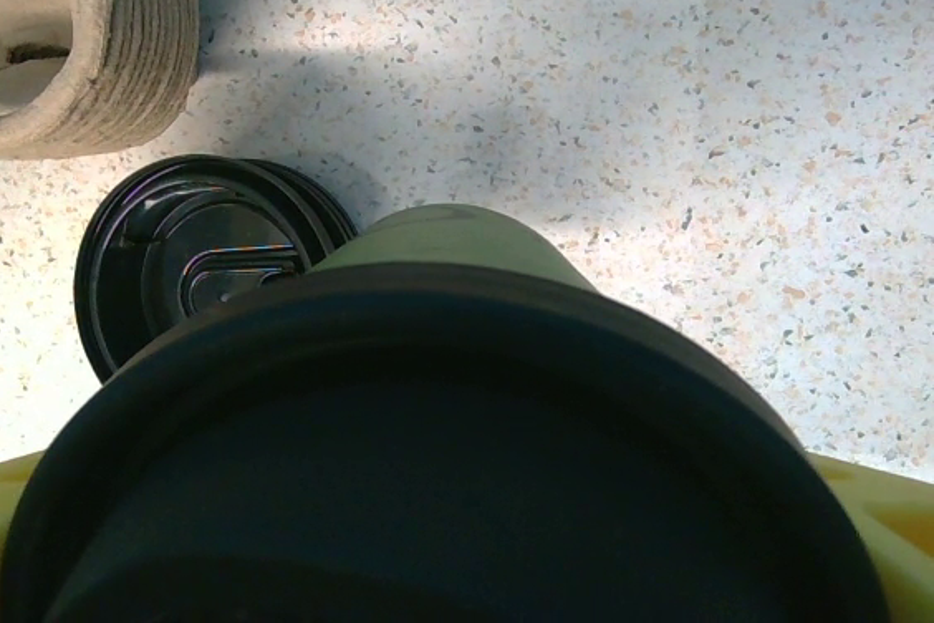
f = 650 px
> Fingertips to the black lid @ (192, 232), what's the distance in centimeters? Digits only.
14.2
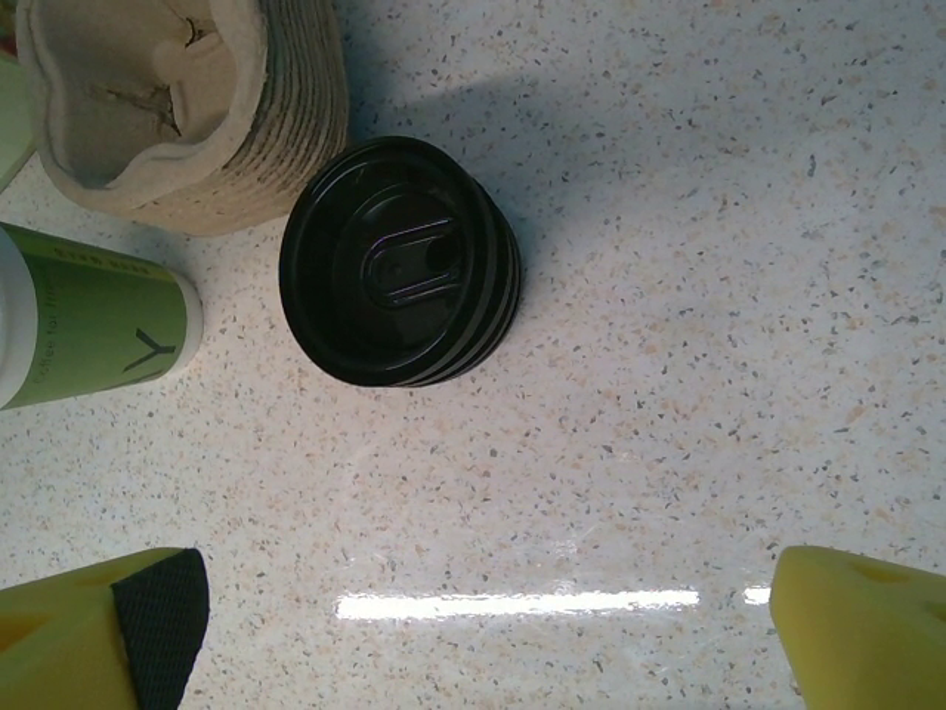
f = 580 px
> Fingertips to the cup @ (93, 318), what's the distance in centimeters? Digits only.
22.8
